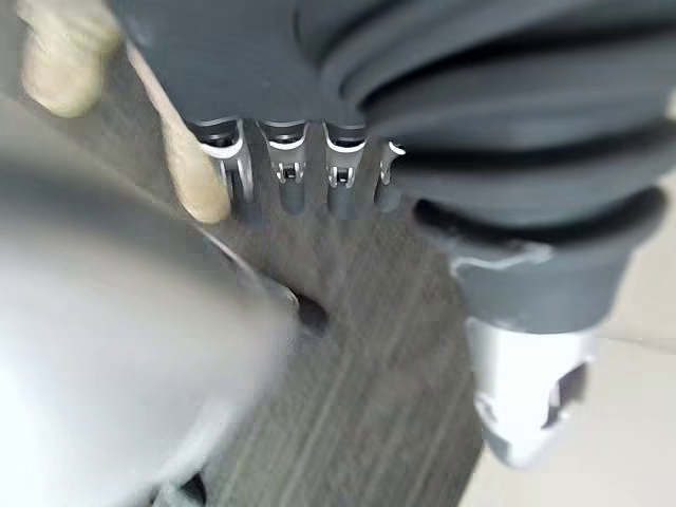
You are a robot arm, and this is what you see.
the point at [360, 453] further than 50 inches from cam No.
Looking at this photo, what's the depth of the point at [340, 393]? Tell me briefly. It's about 24.9 inches away.
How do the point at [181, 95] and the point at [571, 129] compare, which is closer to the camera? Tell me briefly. I'd say the point at [571, 129].
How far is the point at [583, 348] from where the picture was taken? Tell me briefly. Looks like 2.5 inches.
